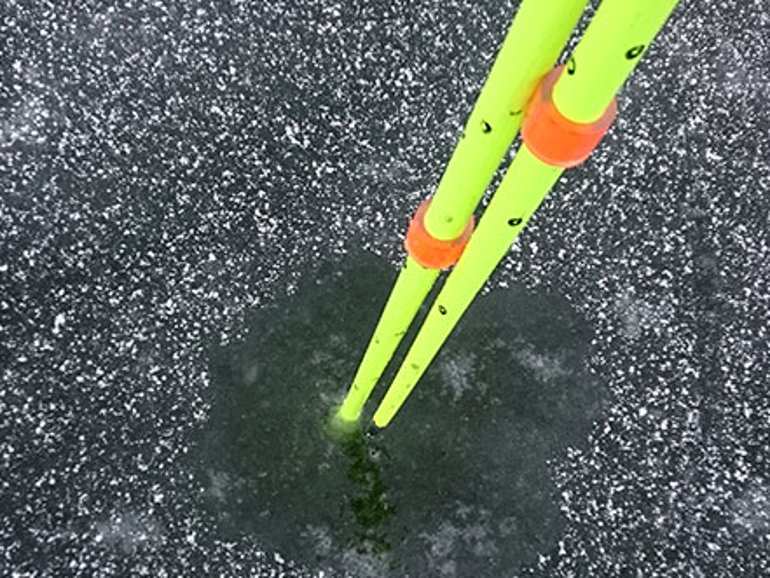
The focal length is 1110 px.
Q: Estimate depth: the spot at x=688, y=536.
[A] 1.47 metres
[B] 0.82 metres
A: A
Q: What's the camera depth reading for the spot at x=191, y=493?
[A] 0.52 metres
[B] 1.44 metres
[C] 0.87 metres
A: B
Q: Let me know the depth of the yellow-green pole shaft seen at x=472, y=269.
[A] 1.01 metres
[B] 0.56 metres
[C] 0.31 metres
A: A
